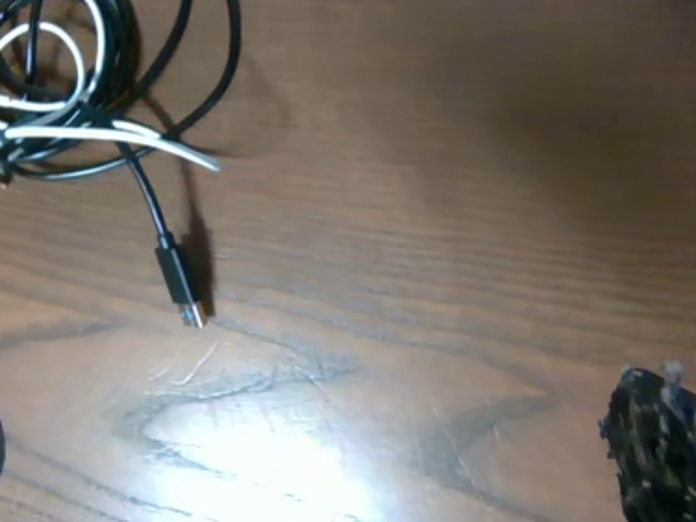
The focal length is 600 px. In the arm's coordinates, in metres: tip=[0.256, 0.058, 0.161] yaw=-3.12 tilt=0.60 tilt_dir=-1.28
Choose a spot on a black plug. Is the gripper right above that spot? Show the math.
Black plug: pixel (182, 285)
Where the gripper would land: (362, 360)
Gap right in the image ≈ -0.078 m
Gap up in the image ≈ 0.033 m
Image right, in the arm's axes = (cos(yaw), sin(yaw)) = (cos(-3.12), sin(-3.12)) = (-1.000, -0.022)
Image up, in the arm's axes = (-sin(yaw), cos(yaw)) = (0.022, -1.000)
Move = gap right × image right + gap up × image up = -0.078 × (-1.000, -0.022) + 0.033 × (0.022, -1.000) = (0.079, -0.031) m
Goal = tip + move = (0.256, 0.058) + (0.079, -0.031) = (0.335, 0.027) m
Distance to move = √(0.079² + (-0.031)²) = 0.085 m
Lined up (within 0.02 m)? 0.085 ≥ 0.02, so no
